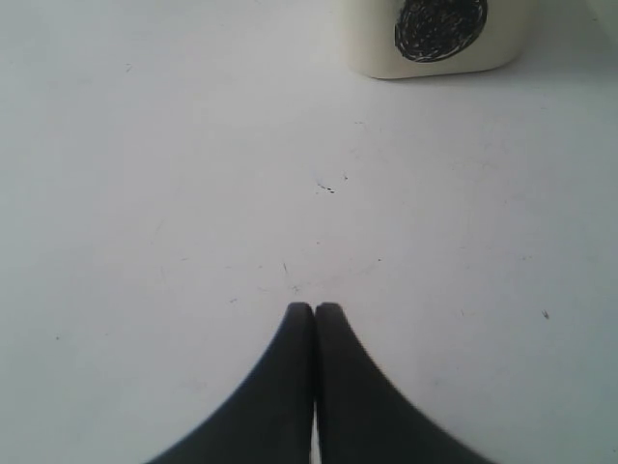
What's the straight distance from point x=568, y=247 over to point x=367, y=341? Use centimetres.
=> They're about 13.2 cm apart.
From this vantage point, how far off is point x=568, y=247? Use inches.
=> That's 10.9 in.
